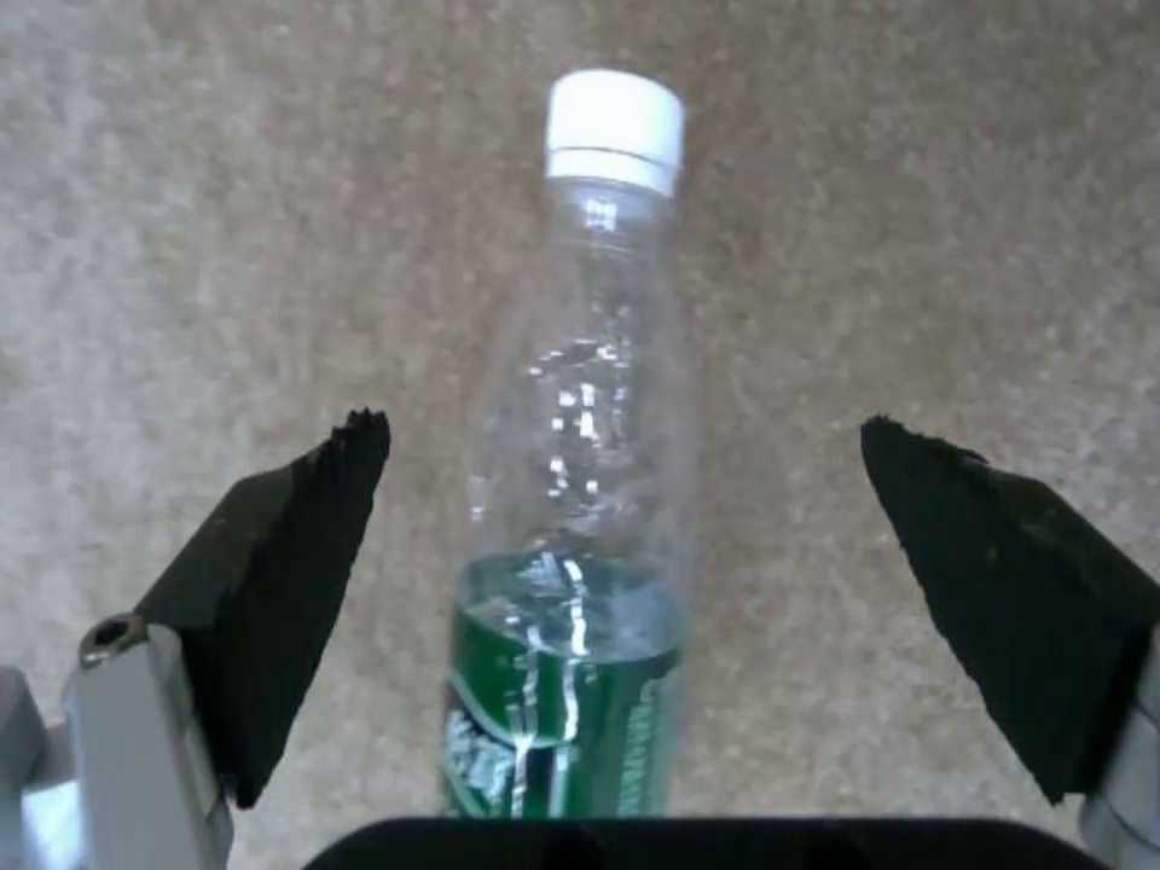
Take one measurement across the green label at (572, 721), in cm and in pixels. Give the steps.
Real span: about 5.5 cm
Opposite edges: (447, 710), (671, 731)
Apparent span = sqrt((671 - 447)^2 + (731 - 710)^2) = 225 px
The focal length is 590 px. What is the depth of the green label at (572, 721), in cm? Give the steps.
Distance = focal length * real span / apparent span = 590 * 5.5 / 225 = 14.4 cm
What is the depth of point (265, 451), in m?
0.203
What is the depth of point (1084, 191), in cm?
16.2
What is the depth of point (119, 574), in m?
0.217
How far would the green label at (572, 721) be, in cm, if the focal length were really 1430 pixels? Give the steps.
Distance = focal length * real span / apparent span = 1430 * 5.5 / 225 = 35.0 cm
